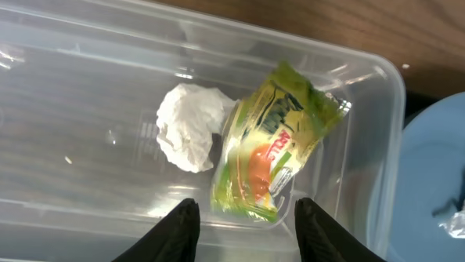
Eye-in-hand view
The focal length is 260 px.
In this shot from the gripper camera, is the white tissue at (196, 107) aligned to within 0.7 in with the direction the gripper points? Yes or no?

no

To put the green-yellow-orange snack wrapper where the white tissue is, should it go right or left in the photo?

left

